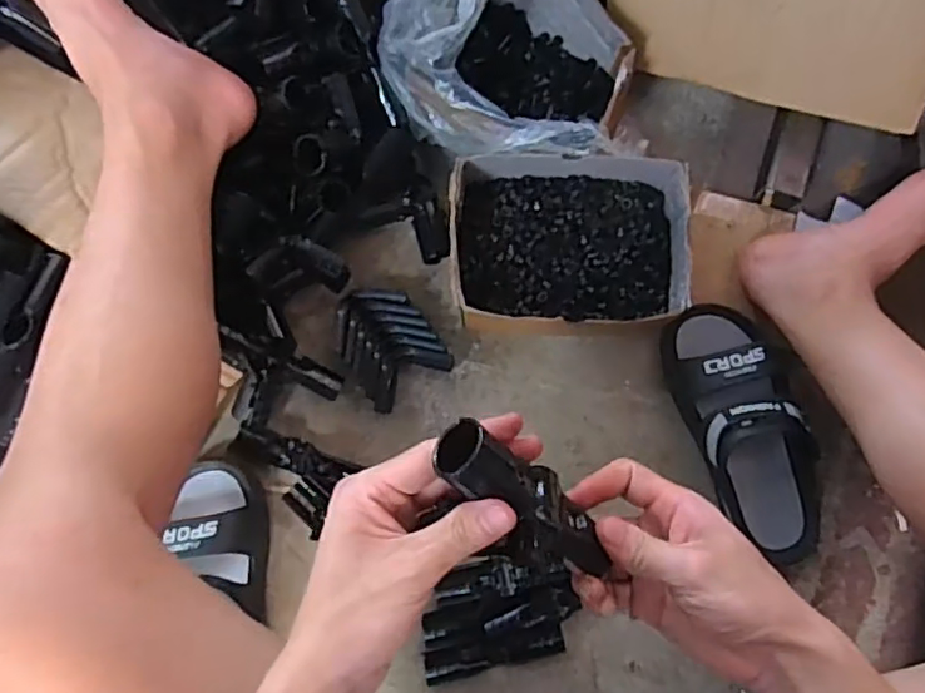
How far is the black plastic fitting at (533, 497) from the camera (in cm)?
36.8
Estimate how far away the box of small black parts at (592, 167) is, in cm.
67.8
